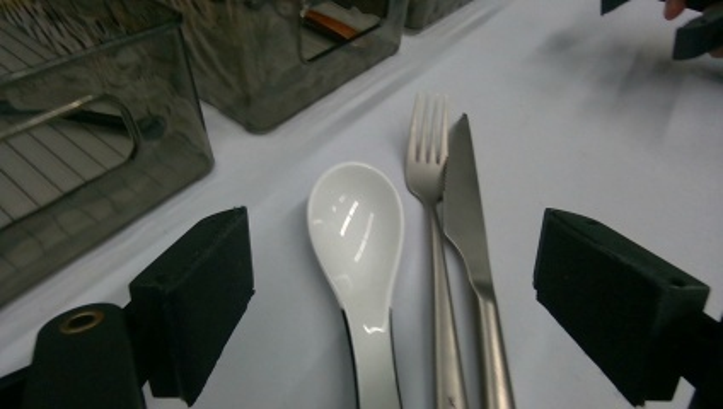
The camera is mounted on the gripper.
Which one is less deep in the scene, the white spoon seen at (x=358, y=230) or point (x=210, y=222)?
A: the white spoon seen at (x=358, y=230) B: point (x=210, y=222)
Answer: B
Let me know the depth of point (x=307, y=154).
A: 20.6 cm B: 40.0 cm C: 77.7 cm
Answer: A
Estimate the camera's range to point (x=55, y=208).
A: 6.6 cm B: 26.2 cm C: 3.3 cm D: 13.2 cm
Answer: D
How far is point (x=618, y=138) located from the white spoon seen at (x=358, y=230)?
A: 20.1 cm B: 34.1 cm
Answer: A
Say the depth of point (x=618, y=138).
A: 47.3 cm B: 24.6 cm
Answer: B
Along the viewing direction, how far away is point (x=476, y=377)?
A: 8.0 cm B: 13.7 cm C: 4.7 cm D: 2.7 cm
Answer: B
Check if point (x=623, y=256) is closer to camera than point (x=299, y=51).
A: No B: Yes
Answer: B
